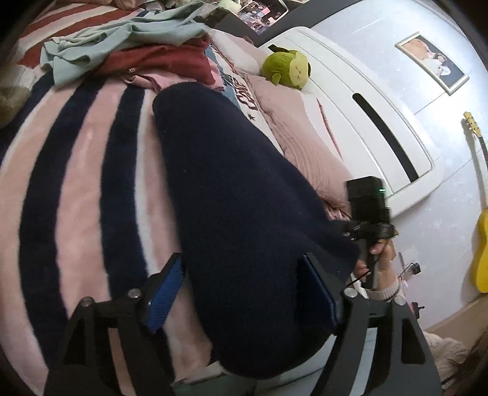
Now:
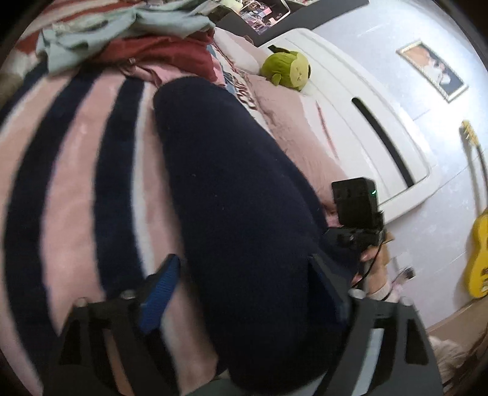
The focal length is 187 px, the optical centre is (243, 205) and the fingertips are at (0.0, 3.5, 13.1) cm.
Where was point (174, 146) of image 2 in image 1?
[171, 146]
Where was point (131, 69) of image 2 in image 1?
[131, 77]
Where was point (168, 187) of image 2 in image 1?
[167, 186]
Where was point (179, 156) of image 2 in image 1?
[174, 156]
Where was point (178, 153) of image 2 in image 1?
[173, 153]
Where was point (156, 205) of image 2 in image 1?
[156, 202]
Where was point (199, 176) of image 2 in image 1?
[197, 176]
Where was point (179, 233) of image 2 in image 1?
[178, 231]
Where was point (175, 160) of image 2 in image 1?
[171, 160]
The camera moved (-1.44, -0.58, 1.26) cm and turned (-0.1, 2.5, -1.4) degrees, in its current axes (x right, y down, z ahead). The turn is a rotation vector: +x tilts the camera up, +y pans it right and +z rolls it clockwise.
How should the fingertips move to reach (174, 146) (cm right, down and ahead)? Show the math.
In image 1: (171, 146)
Lens distortion: small
Corrected for the turn = (171, 146) rotated by (0.1, -2.5, 1.4) degrees = (163, 143)
Disparity in x = 163 − 174 = -11 px
Pixels from centre = 163 − 243 = -80 px
Depth = (focal length × move right − pixels from centre × move ahead) / disparity = (187 × (-1.44) − (-80) × 1.26) / (-11) = (-269.28 − (-100.8)) / (-11) = -168.48 / (-11) = 15.3 cm
Right of the camera ≈ -6.2 cm
Down from the camera ≈ -5.3 cm
Offset = (right, down, depth) − fingertips = (-6.2, -5.3, 15.3) − (0.0, 3.5, 13.1) = (-6.2, -8.8, 2.2) cm
Between the fingers? no
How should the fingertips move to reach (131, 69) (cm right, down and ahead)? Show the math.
In image 1: (131, 77)
Lens distortion: too large to triangulate
Depth by eye ≈ 16.6 cm
Right of the camera ≈ -15.2 cm
Down from the camera ≈ -18.4 cm
Offset = (right, down, depth) − fingertips = (-15.2, -18.4, 16.6) − (0.0, 3.5, 13.1) = (-15.2, -21.9, 3.5) cm
Between the fingers? no
